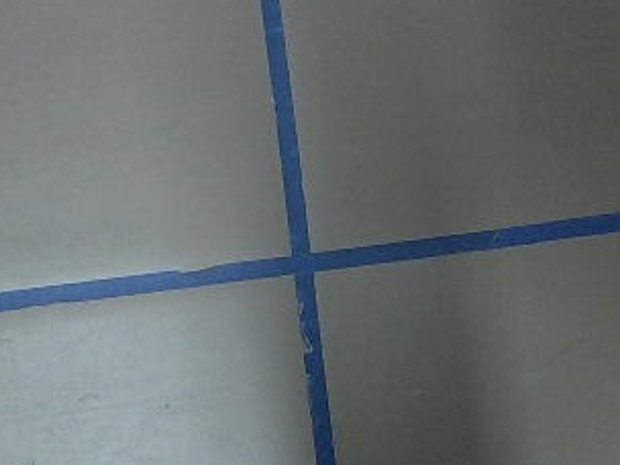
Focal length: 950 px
[request] Any idea how far the spot at (498, 192) is from the spot at (5, 88) (centimetres)? Number only.
[reply] 26
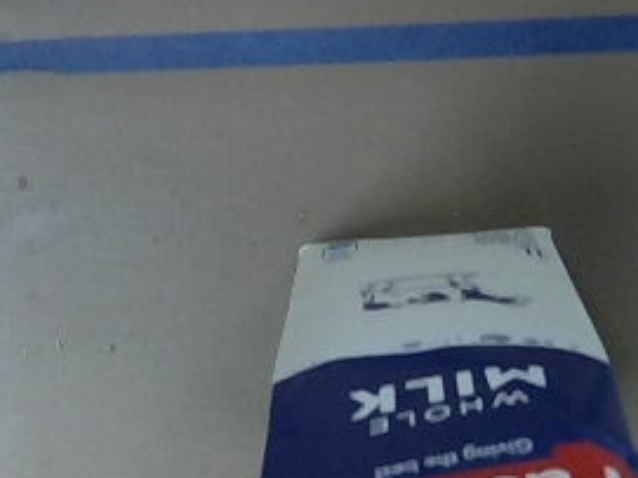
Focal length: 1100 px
[request] Any idea how far the spot at (118, 401) is from the spot at (302, 260) (centimetres)? Number only.
[reply] 8
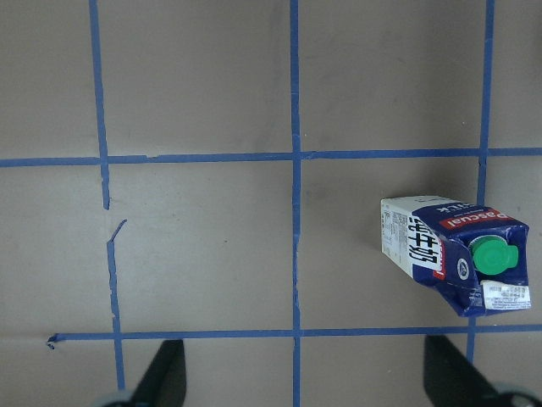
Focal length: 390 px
[request] Any idea how far the spot at (482, 106) is from the spot at (231, 282) (centimetres)? Number only.
[reply] 39
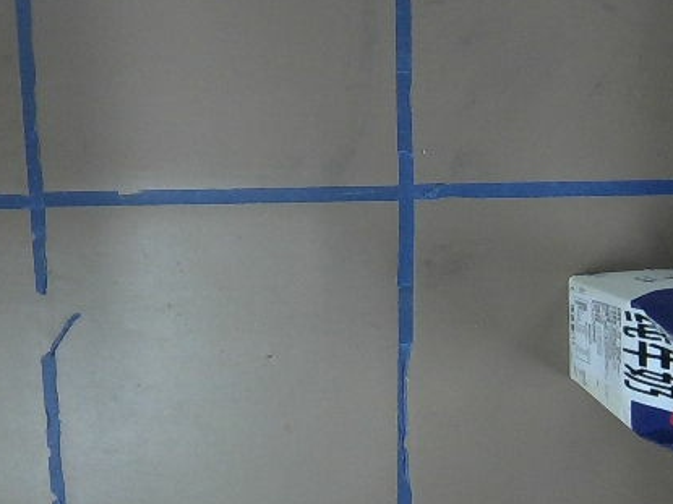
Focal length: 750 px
[request] Any idea how far the spot at (430, 78) is from the spot at (485, 376) (centimetres)? Number only.
[reply] 20
